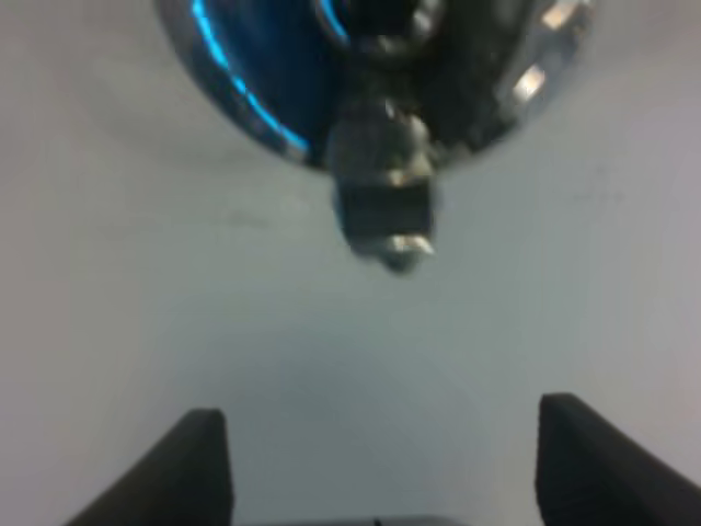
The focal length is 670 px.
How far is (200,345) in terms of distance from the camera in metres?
0.246

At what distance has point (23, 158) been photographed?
0.221m

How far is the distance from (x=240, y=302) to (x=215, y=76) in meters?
0.128

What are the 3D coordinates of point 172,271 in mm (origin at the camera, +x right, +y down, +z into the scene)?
(-63, 3, 234)

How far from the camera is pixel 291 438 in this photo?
0.863 feet

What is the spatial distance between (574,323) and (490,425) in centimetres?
5.2

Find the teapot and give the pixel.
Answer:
(374, 99)

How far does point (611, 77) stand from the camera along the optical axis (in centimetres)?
21.0

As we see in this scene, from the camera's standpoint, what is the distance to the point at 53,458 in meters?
0.267

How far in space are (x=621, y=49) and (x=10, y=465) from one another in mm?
270

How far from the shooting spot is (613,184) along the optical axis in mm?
223

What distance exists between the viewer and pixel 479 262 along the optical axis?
0.235 metres

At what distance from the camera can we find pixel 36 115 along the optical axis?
8.47 inches

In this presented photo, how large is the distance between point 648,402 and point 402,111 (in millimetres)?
192

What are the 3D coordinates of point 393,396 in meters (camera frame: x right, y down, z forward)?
(0.016, 0.051, 0.256)
